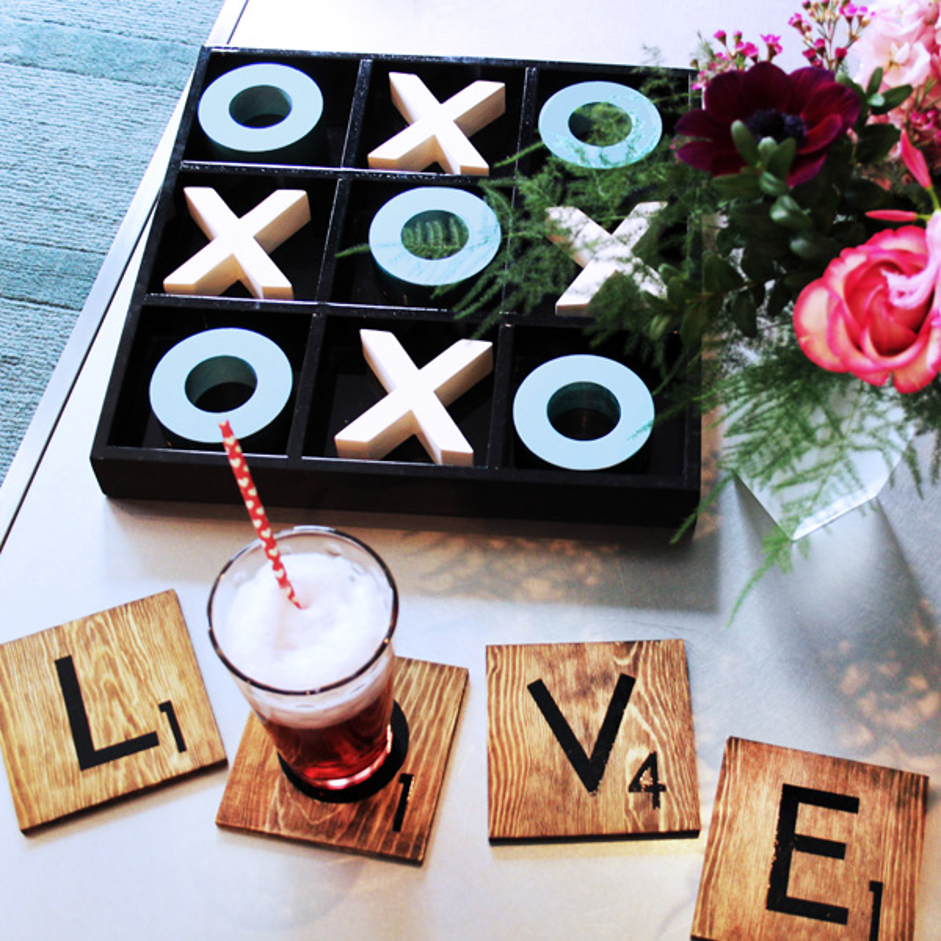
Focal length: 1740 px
[request] The wooden coaster at (x=377, y=811) width? (in m)
[reply] 0.093 metres
[request] how wide the wooden x game piece at (x=416, y=400) is? (in m)
[reply] 0.087 metres
[request] Let me check the distance from the wooden x game piece at (x=416, y=400) to the paper straw at (x=256, y=508). (in m)
[reply] 0.176 metres
